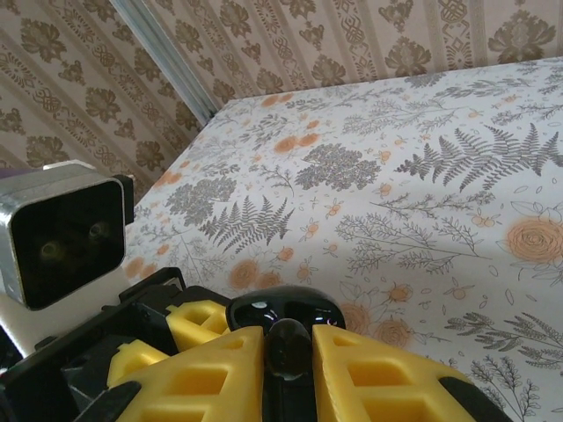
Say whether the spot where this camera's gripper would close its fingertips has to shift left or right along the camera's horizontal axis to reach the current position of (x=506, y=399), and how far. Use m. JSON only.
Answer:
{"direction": "right", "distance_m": 0.145}

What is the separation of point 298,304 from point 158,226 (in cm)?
49.7

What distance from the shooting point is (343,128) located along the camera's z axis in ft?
1.678

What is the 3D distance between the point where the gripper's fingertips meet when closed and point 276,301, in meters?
0.033

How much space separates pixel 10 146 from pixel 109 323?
60.3cm

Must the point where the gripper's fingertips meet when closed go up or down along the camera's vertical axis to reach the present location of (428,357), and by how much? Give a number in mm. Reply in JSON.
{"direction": "down", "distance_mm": 76}

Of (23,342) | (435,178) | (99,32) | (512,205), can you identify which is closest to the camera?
(23,342)

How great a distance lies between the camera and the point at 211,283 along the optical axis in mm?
424

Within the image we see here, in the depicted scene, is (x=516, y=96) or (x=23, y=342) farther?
(x=516, y=96)

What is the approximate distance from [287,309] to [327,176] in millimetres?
347

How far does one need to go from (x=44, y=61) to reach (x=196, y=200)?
0.370m

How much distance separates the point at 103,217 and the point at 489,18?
1.632 ft

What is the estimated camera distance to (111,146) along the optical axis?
0.700 meters

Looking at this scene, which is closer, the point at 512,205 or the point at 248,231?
the point at 512,205

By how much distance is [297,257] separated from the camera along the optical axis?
387mm

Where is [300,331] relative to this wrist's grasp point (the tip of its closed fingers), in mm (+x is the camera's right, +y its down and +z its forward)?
(3, -4, -3)

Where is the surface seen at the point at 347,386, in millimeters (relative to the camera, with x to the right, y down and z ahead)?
(11, 32, 61)

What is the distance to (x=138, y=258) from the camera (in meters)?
0.535

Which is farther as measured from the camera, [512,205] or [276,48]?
[276,48]

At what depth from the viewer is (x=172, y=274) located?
0.622ft

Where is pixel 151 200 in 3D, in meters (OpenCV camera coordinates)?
(-0.250, -0.020, 0.648)

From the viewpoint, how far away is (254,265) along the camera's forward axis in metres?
0.411

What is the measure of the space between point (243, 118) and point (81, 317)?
59.8 centimetres

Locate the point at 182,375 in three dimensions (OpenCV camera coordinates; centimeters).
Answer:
(-2.1, 3.4, 7.0)

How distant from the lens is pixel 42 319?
0.137 m

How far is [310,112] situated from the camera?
58.9 cm

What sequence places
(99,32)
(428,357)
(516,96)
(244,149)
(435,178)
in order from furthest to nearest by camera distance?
(99,32) > (244,149) > (516,96) > (435,178) > (428,357)
